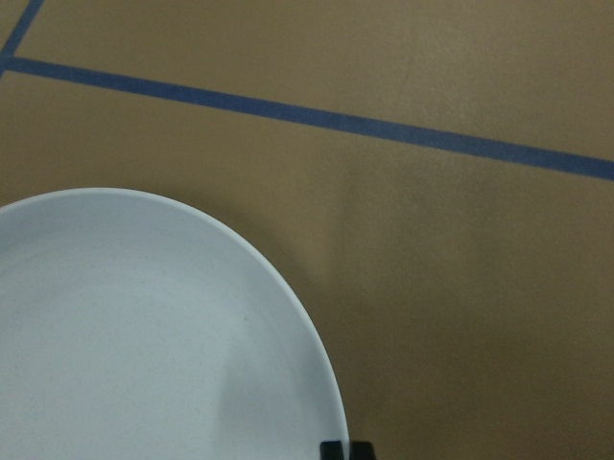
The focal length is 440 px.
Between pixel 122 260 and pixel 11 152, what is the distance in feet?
0.34

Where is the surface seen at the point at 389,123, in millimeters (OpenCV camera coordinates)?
(41, -53, 224)

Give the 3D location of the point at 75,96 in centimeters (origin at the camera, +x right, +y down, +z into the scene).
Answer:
(-13.2, -7.5, 25.0)

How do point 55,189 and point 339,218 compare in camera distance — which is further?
point 55,189

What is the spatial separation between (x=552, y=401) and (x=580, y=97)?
0.475 ft

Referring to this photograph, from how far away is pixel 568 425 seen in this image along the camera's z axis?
175 millimetres

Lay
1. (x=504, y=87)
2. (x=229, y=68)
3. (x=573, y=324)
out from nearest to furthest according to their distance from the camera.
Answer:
(x=573, y=324), (x=504, y=87), (x=229, y=68)

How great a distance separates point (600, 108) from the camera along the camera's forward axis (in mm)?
215

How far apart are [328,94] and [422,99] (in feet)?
0.16

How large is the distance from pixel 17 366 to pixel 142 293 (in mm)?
65

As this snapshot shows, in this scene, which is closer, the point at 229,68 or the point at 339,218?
the point at 339,218

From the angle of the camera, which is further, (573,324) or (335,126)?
(335,126)

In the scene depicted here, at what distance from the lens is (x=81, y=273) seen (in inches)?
8.04

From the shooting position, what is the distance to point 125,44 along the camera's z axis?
0.848 feet

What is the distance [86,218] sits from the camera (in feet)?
0.64

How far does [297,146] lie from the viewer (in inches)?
8.89

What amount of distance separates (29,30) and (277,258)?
8.54 inches

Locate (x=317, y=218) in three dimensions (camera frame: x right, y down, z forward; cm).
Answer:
(0.4, -0.5, 21.2)

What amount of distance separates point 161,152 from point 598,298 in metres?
0.22

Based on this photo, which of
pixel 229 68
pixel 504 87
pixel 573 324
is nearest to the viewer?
pixel 573 324

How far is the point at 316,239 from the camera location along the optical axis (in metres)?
0.21

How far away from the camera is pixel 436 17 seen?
0.24 m

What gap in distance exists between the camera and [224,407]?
0.19m
